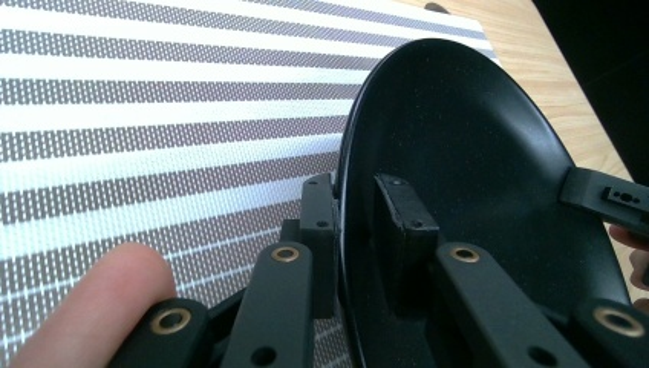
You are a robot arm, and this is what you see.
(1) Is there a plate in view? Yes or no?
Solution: Yes.
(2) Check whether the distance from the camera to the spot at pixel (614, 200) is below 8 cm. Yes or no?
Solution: No.
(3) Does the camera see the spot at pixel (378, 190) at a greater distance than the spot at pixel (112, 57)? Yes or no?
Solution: No.
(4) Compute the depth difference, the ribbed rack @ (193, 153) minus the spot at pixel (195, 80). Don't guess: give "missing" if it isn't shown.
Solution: missing
